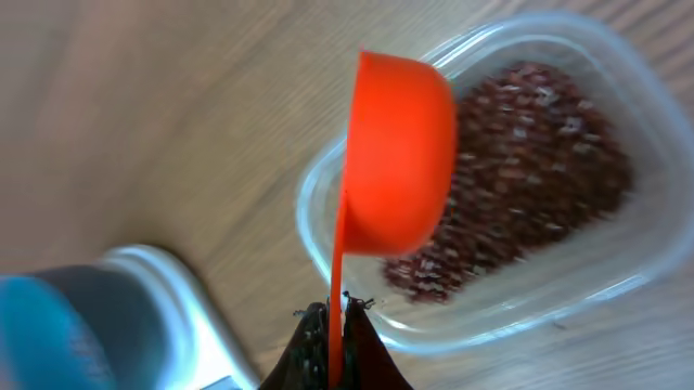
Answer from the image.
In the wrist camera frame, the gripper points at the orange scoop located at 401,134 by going up.
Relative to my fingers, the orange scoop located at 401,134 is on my right.
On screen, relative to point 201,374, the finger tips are higher.
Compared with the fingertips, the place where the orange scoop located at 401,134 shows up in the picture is higher.
